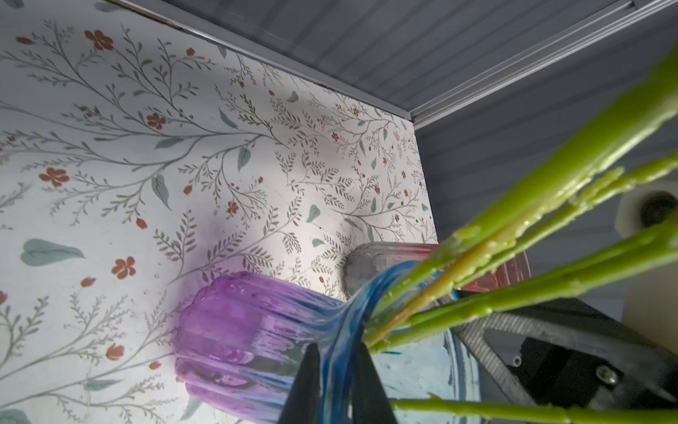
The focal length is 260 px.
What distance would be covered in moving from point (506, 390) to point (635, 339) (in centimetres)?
5.7

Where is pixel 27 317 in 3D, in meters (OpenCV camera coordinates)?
(-0.211, 0.067, 0.175)

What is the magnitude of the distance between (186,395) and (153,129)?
230 mm

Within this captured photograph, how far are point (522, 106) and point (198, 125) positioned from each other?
0.64 meters

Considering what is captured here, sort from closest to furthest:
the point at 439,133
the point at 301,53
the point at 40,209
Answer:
the point at 40,209
the point at 301,53
the point at 439,133

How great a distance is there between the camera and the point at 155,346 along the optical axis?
0.724 feet

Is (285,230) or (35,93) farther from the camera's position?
(285,230)

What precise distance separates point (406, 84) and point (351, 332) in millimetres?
594

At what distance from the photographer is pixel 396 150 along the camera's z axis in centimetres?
58.4

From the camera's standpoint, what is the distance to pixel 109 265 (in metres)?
0.21

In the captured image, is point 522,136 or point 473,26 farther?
point 522,136

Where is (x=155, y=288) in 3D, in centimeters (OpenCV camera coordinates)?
(-16.1, 6.3, 22.8)

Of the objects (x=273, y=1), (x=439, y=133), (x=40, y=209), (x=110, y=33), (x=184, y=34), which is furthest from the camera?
(x=439, y=133)

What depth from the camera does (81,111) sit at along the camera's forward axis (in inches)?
8.42

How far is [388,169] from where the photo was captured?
54.4cm

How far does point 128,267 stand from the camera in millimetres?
217

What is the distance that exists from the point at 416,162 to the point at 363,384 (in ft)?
2.03

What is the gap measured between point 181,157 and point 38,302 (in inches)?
5.78

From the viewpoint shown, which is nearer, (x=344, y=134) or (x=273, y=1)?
(x=273, y=1)

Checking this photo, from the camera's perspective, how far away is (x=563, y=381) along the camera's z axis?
13.1cm

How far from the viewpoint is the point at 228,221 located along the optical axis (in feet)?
0.94

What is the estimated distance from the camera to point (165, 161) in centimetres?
25.1

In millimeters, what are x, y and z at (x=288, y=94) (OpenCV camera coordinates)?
(-75, -164, 386)
